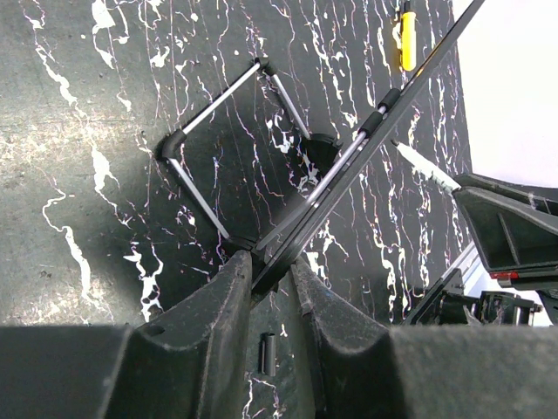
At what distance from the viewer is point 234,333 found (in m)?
0.09

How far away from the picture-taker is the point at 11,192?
229mm

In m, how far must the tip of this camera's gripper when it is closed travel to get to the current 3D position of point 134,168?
0.18

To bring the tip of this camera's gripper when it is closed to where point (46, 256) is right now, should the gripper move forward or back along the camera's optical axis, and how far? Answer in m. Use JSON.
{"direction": "forward", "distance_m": 0.094}

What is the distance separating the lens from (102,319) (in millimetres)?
268

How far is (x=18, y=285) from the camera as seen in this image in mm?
232

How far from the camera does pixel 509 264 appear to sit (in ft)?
1.00

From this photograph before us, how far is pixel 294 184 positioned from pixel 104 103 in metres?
0.21

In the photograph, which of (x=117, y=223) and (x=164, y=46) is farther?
(x=164, y=46)

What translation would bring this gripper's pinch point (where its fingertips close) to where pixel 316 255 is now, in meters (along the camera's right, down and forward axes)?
(0.048, 0.034, 0.287)

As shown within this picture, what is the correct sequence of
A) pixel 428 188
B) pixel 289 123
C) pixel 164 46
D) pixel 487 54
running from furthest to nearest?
pixel 487 54, pixel 428 188, pixel 289 123, pixel 164 46

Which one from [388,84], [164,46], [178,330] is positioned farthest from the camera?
[388,84]

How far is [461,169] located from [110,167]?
2.234 feet

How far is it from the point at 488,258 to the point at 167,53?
12.27 inches

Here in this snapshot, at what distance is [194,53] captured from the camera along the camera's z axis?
12.58 inches

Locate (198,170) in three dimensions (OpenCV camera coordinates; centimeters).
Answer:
(-6.9, -3.3, 32.3)

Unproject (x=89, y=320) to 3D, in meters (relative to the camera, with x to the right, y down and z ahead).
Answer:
(-0.134, 0.078, 0.261)

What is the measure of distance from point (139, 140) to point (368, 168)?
318 millimetres

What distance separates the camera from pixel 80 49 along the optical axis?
10.08 inches

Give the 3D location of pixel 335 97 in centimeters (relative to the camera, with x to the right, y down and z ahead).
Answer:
(6.8, -13.6, 45.9)

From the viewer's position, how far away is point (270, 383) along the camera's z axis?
0.39 m

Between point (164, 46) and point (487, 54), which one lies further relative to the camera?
point (487, 54)

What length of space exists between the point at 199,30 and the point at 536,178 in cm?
72.4

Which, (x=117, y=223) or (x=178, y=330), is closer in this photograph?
(x=178, y=330)

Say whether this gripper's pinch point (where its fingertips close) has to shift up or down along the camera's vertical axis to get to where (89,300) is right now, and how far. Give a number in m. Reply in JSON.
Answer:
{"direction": "down", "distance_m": 0.045}

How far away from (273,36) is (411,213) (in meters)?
0.35

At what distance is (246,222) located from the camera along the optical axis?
1.184 ft
